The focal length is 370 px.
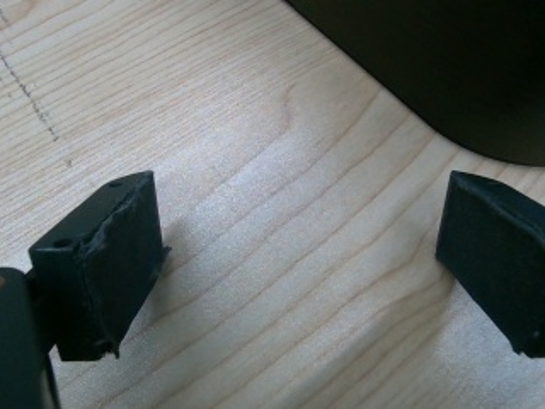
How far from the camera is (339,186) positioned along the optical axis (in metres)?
0.109

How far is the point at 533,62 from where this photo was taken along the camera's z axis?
0.082 metres

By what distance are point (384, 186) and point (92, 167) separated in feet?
0.285

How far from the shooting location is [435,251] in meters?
0.100

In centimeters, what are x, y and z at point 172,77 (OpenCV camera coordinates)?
(-3.4, -4.3, 12.6)

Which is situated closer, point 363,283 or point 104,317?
point 104,317

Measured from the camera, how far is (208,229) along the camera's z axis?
0.103 meters

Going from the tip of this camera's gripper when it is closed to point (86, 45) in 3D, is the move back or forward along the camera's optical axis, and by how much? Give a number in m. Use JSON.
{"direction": "forward", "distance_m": 0.021}

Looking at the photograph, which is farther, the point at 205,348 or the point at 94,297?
the point at 205,348

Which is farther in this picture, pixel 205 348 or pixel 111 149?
pixel 111 149

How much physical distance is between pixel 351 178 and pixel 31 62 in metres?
0.117

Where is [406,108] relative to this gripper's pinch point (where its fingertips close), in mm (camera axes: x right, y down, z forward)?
(33, -34, 9)

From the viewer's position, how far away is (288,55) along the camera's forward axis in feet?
0.427

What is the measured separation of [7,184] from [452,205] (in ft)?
0.400

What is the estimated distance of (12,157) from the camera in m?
0.112

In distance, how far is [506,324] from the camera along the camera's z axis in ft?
0.230

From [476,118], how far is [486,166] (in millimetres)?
18

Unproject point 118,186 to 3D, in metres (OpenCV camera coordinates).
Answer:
(-0.033, -0.004, 0.078)

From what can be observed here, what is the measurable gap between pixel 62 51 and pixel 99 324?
111mm

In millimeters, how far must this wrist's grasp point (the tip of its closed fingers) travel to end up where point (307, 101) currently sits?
37

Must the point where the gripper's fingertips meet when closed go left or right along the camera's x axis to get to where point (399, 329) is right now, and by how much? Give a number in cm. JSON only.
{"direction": "right", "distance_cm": 2.1}

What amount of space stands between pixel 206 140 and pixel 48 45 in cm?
7.2

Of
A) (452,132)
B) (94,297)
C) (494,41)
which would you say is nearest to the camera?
(94,297)

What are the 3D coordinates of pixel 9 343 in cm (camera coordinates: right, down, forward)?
(-3.3, 1.7, 4.6)

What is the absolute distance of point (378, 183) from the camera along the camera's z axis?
0.109 m

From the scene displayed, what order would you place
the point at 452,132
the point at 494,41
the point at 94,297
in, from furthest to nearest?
the point at 452,132, the point at 494,41, the point at 94,297

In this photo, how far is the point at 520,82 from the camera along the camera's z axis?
8.7 cm
